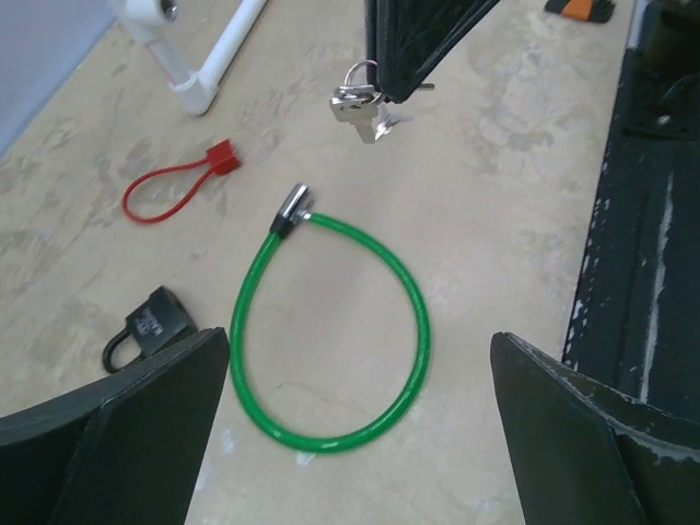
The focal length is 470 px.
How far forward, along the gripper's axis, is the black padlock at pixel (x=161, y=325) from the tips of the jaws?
16.5 centimeters
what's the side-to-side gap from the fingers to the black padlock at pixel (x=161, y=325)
left: 19.4 centimeters
